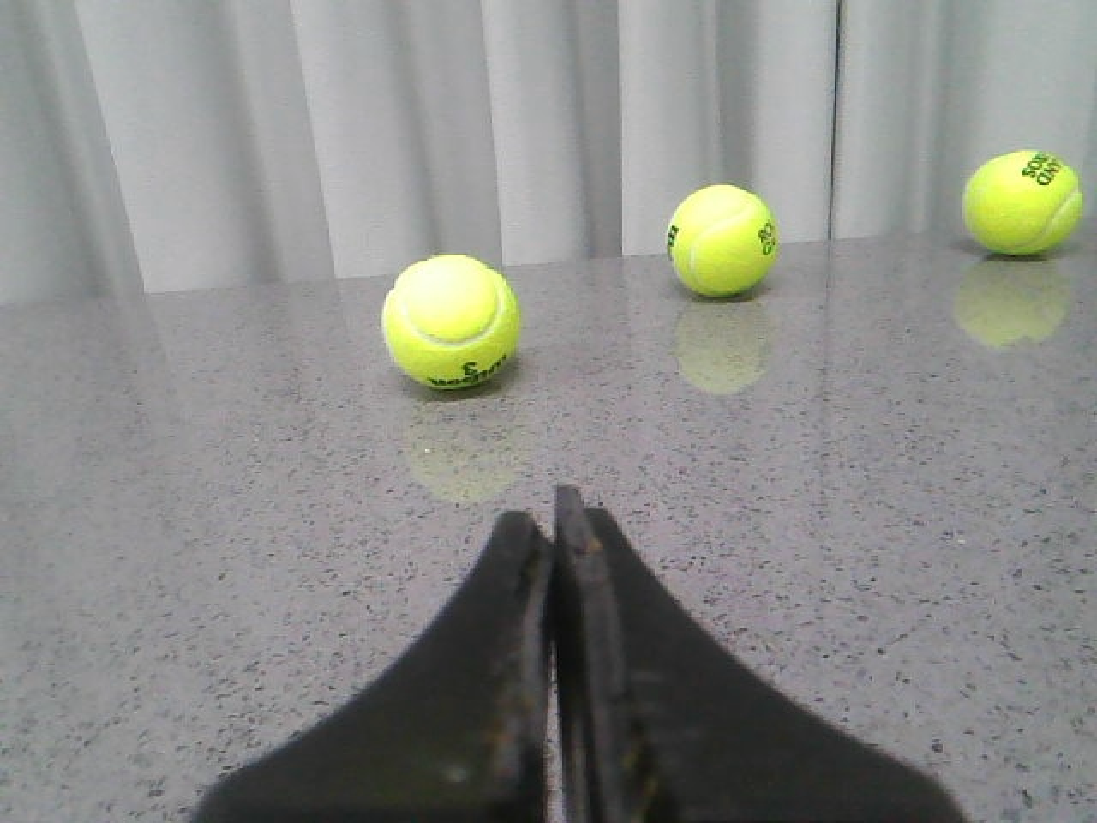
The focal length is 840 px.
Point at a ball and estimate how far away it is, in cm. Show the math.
Position in the image: (1022, 198)
Edges: (1023, 151), (1023, 254)
Apparent size = 254 - 151 = 103 px
Actual size ~ 6.4 cm
Distance from the camera = focal length * actual size / apparent size = 840 * 6.4 / 103 = 52.2 cm
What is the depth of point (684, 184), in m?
0.644
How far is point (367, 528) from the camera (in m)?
0.311
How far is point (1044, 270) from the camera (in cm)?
51.7
